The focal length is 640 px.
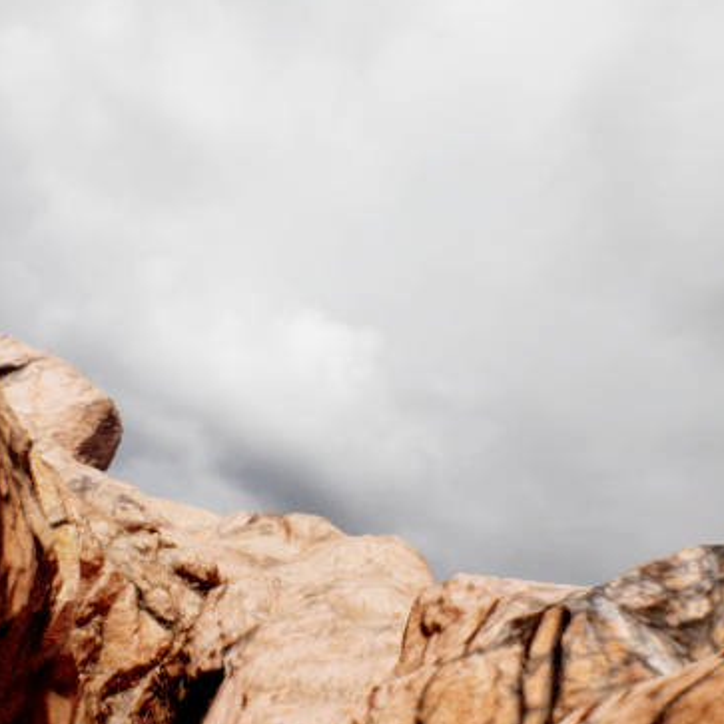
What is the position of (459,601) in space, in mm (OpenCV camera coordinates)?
(3855, 9878, 25735)

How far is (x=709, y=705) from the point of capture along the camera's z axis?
8700 millimetres

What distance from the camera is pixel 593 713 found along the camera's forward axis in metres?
11.7

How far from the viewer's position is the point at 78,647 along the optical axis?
28573 millimetres

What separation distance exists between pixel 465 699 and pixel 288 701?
804cm

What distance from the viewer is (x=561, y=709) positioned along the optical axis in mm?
16346

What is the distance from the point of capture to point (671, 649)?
17393 millimetres

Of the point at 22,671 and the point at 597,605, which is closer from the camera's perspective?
the point at 22,671

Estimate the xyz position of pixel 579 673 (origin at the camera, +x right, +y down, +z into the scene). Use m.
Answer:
(5.57, 8.19, 16.58)

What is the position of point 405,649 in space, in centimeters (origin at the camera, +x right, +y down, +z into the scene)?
(177, 1245, 2669)

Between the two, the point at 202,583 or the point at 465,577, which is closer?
the point at 465,577

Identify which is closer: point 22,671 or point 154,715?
point 22,671

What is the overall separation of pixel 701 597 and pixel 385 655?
44.1 ft

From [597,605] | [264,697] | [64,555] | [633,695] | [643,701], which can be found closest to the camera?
[643,701]

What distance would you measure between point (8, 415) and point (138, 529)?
3409 centimetres

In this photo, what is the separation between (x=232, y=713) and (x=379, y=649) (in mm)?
6929

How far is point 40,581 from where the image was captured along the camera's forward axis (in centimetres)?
958

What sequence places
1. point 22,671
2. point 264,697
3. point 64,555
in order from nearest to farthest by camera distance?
point 22,671, point 64,555, point 264,697

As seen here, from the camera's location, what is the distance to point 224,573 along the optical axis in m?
44.5

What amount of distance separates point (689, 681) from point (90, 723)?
2814 centimetres

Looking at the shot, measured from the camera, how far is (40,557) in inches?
368

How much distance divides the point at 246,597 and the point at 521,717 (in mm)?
20047

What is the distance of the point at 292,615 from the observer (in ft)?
98.9
